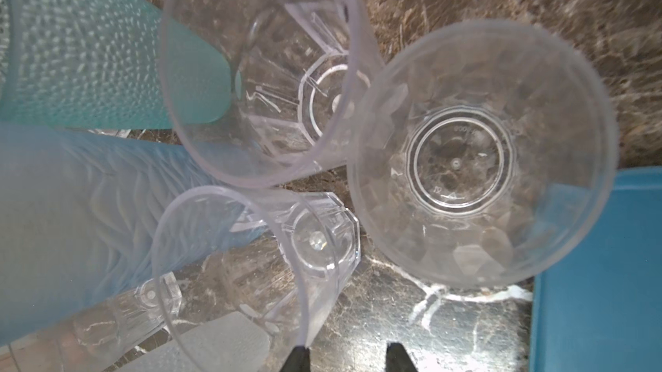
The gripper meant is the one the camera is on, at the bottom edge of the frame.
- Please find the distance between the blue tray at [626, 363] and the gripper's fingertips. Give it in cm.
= 14.4
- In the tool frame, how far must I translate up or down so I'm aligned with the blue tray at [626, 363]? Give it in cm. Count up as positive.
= -3.4
